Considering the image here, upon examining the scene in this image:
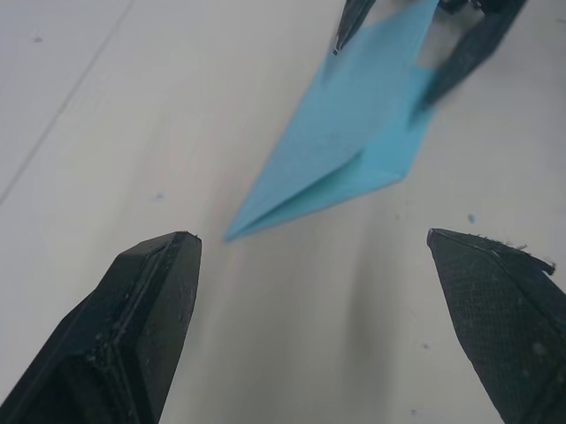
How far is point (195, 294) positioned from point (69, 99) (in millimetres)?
234

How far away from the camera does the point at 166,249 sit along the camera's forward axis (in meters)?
0.078

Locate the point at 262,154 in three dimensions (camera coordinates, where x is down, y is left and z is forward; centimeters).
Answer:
(-3.6, 1.3, 21.7)

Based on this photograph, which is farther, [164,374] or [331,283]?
[331,283]

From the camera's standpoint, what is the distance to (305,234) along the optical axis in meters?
0.193

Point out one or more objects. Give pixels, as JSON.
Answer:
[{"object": "dart", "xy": [353, 132]}]

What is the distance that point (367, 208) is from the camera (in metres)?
0.194

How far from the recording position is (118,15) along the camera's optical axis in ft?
0.966

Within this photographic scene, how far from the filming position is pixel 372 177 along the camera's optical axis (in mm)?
191

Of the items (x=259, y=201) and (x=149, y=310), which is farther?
(x=259, y=201)

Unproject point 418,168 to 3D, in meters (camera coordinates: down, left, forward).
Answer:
(-0.025, -0.077, 0.198)

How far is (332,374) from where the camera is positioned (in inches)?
6.35

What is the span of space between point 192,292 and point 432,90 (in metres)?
0.171

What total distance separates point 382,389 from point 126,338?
5.26 inches

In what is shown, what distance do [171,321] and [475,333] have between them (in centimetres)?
6.8

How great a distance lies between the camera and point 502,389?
0.069 metres

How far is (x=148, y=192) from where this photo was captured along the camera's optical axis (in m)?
0.214

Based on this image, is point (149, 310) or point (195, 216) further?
point (195, 216)
